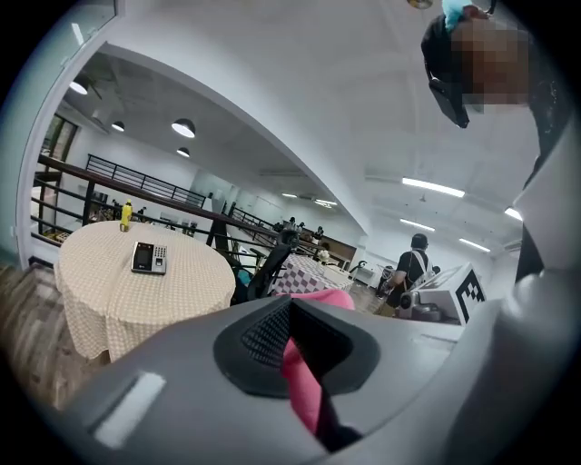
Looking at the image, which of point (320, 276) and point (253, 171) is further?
point (253, 171)

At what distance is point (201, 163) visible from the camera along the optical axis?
5.836 meters

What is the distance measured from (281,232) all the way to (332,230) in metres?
6.833

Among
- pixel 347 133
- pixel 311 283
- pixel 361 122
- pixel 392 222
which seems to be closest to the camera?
pixel 311 283

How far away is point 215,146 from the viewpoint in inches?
229.15

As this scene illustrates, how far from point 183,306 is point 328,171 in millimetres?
3125

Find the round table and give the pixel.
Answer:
(118,300)

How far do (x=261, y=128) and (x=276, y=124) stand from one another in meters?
0.236

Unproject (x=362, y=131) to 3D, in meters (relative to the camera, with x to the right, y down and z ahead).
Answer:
(1.729, -2.367, 2.656)

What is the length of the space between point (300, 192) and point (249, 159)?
3639mm

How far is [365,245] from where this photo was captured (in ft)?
21.237

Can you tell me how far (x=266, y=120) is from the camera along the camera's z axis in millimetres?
1555

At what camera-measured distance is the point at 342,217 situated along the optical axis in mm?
7445

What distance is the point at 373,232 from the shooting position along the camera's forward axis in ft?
20.925

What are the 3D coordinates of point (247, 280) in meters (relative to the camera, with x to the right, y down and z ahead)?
(-0.524, 0.615, 1.553)

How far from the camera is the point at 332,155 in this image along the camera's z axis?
282.5 cm

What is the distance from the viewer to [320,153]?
250.4cm

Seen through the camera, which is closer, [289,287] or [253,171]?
[289,287]
